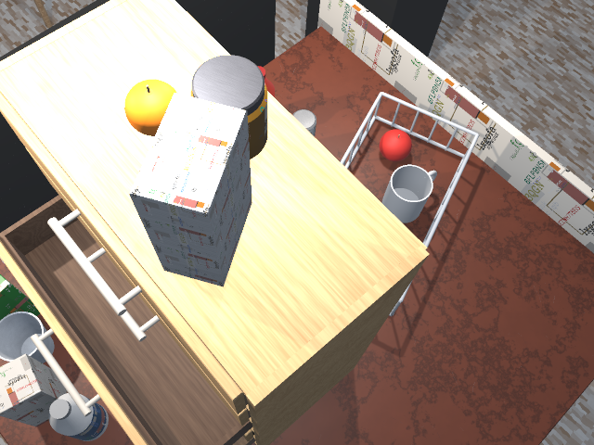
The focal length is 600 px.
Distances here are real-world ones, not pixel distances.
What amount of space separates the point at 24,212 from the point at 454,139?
107.4cm

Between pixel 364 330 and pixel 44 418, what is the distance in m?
0.67

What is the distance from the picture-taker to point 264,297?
1.921 feet

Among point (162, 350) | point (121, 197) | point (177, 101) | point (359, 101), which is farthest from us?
point (359, 101)

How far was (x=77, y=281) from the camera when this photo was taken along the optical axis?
0.94m

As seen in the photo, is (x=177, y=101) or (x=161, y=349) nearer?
(x=177, y=101)

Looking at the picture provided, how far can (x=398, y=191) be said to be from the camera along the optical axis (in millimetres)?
1315

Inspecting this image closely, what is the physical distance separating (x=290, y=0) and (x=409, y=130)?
156.4cm

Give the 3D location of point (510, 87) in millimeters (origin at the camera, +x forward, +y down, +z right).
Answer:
(2542, -574, 909)

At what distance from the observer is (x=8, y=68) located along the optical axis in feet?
2.26

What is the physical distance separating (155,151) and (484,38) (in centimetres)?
250.3

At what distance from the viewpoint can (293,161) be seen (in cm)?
65.2

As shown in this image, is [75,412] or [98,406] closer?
[75,412]

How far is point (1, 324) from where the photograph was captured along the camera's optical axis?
106.3 centimetres

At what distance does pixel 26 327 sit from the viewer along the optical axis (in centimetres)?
111.7

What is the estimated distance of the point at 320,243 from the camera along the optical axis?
61.2 centimetres

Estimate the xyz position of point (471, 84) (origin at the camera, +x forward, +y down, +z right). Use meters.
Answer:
(2.539, -0.585, 0.739)
